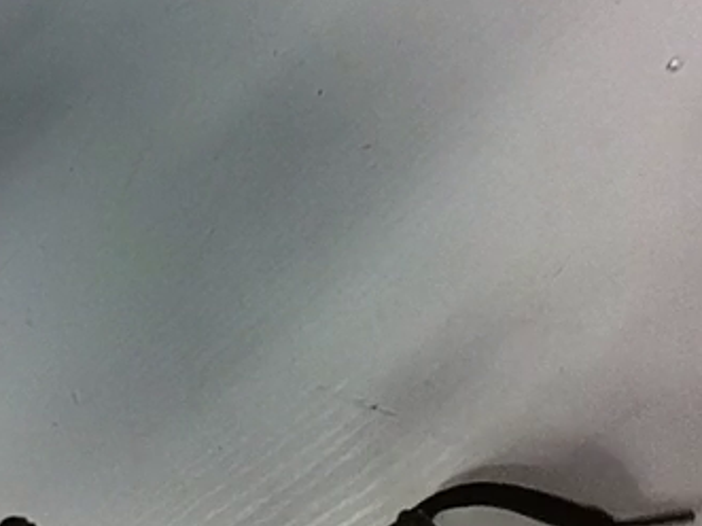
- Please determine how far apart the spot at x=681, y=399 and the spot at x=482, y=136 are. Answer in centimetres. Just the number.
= 8.6
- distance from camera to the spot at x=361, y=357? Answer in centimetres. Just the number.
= 19.3
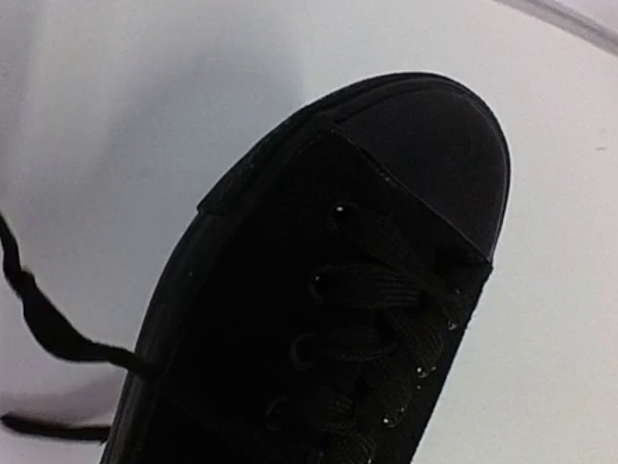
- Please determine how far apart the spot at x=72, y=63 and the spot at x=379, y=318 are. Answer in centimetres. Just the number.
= 22.0
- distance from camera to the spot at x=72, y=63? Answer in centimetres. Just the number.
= 23.0
